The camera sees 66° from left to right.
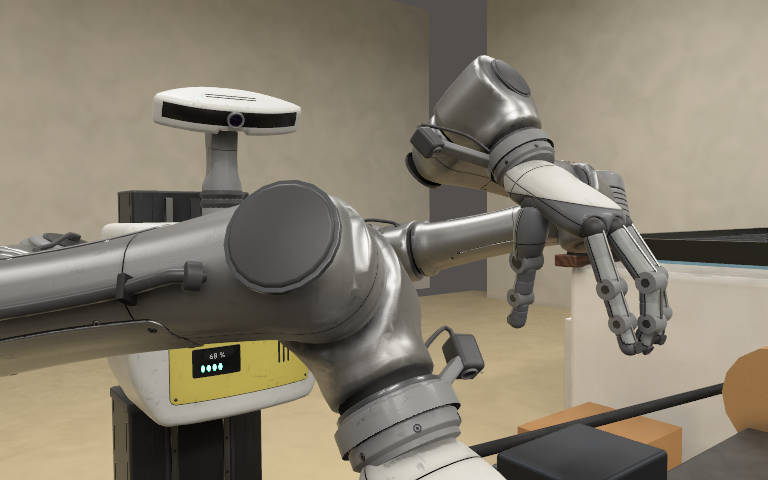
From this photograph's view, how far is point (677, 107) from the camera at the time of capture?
6.299 metres

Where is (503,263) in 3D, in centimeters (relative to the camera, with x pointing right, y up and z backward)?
(166.6, -32.8, -826.6)

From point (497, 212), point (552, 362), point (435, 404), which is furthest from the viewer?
point (552, 362)

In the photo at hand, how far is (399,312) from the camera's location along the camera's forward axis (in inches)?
11.54

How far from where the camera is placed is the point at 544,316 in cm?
695.1

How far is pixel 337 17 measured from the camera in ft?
27.935

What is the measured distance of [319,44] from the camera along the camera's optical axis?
834.5cm

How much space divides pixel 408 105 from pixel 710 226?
485.5cm

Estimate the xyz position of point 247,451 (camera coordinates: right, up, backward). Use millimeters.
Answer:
(-246, -382, -1070)

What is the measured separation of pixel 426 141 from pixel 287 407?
11.335ft

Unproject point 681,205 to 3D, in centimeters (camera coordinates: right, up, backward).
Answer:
(316.0, 36.6, -629.9)

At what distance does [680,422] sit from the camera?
2.550 m

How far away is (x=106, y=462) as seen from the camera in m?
2.912

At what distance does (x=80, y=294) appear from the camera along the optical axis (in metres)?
0.253

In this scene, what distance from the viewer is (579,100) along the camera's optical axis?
23.726ft

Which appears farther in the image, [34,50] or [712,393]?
[34,50]

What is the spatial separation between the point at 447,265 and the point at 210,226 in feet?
2.382

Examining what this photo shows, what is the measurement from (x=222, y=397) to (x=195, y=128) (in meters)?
0.378

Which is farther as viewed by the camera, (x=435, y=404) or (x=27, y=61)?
(x=27, y=61)

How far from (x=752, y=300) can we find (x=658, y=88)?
4.808 metres

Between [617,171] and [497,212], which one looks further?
[617,171]

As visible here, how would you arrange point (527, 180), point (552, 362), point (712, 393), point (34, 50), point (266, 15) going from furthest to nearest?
point (266, 15) > point (34, 50) > point (552, 362) > point (712, 393) > point (527, 180)

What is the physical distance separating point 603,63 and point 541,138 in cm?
714.5
